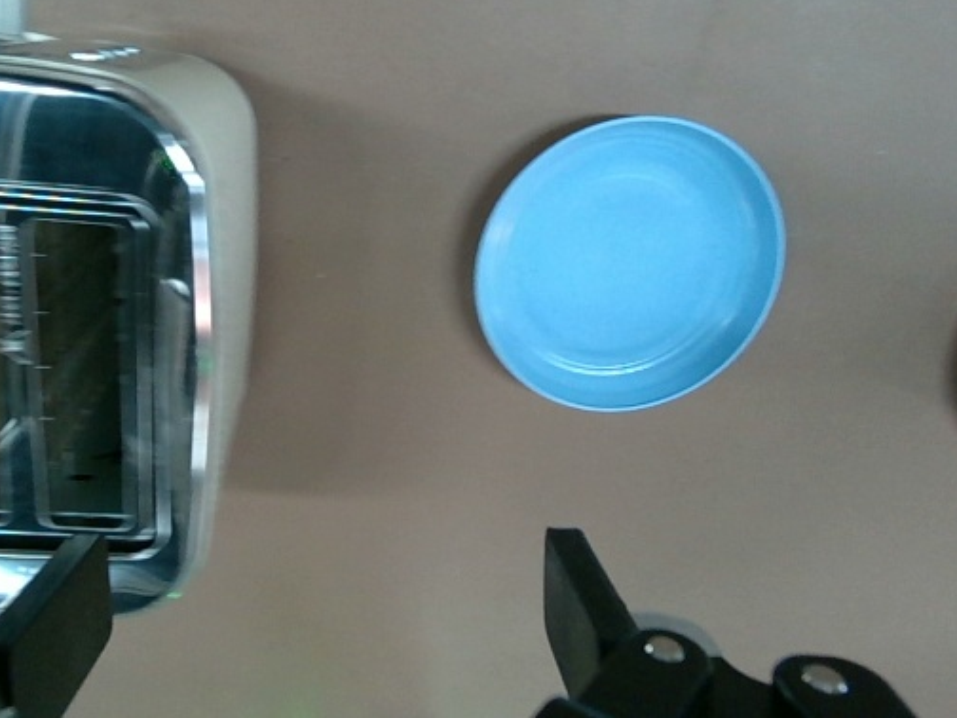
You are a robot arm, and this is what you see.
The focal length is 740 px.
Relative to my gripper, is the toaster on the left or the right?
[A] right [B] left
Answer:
B
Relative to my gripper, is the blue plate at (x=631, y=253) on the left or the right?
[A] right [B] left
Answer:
A
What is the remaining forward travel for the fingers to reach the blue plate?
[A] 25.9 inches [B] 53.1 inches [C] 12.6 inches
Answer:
C
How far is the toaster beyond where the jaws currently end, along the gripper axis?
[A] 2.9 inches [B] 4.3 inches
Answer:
B
